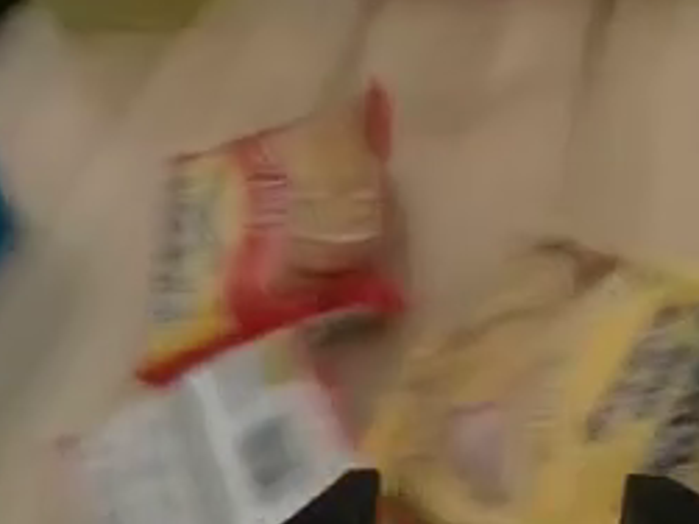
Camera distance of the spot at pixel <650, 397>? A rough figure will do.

29 cm

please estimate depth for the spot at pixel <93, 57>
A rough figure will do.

59 cm

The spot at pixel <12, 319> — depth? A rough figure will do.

45 cm

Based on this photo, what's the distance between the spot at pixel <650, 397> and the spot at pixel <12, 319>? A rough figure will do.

30 cm

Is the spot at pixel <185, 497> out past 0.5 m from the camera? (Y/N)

N

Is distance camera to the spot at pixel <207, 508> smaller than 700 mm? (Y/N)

Y

